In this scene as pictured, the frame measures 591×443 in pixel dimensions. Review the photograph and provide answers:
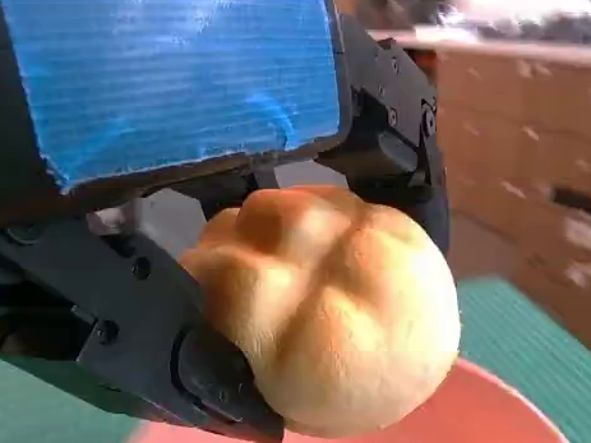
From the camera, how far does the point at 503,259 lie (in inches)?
80.65

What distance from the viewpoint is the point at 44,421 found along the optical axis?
36.7 centimetres

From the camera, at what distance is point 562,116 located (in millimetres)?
1869

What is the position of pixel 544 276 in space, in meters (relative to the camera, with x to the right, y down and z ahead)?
(0.927, 0.205, 1.792)

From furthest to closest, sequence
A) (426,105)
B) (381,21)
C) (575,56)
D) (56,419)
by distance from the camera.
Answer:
(381,21) → (575,56) → (56,419) → (426,105)

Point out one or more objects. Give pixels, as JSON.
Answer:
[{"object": "bread", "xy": [328, 305]}]

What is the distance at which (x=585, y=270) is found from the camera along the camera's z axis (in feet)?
4.835

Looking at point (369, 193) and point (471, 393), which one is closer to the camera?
point (369, 193)

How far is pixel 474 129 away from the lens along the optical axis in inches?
91.46

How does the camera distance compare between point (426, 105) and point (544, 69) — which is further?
point (544, 69)

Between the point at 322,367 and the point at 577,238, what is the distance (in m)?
1.850

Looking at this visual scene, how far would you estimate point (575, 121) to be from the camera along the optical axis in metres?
1.824

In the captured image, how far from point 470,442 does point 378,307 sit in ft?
0.680

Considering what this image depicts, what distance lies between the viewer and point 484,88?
2.235 metres

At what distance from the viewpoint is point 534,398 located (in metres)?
0.373

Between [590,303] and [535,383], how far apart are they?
4.194 feet

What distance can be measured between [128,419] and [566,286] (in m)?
1.540

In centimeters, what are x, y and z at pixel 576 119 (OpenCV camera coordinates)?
(106.2, -38.7, 181.8)
